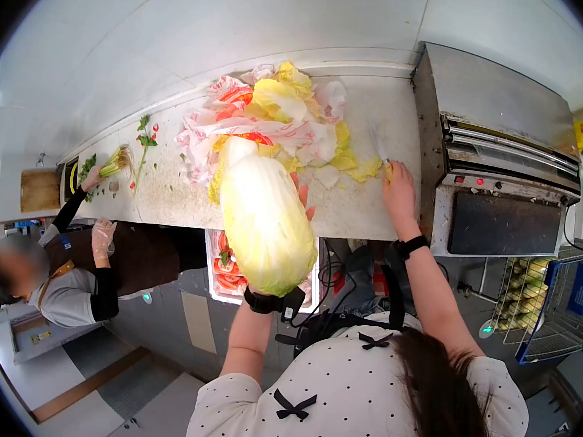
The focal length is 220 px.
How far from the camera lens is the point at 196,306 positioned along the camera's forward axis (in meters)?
1.74

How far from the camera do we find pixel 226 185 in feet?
0.85

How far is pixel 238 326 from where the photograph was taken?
0.36 meters

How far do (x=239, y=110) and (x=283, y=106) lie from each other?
0.10 metres

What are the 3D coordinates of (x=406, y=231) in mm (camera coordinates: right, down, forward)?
(216, 24, 380)

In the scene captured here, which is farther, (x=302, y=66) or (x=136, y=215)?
(x=136, y=215)

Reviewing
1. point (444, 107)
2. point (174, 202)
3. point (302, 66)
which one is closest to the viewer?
point (444, 107)

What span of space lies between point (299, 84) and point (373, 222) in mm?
379

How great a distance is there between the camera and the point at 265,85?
443 millimetres

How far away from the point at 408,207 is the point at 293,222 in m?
0.27

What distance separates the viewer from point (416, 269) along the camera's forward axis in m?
0.34

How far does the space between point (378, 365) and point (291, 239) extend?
17.9 cm

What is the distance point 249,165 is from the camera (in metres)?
0.26

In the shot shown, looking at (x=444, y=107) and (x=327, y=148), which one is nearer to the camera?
(x=444, y=107)

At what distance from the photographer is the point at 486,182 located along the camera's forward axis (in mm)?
323

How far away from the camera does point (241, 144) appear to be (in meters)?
0.49

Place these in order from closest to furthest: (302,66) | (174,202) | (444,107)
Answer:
(444,107), (302,66), (174,202)

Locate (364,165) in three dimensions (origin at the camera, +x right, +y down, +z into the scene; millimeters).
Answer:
(170, -126, 498)

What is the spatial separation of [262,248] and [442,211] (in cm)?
35.7

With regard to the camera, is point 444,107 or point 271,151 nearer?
point 444,107

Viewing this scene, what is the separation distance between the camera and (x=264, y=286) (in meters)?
0.24

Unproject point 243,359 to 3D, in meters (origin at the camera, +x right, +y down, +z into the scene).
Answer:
(-0.087, 0.247, 0.331)

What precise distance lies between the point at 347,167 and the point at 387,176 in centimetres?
9.9
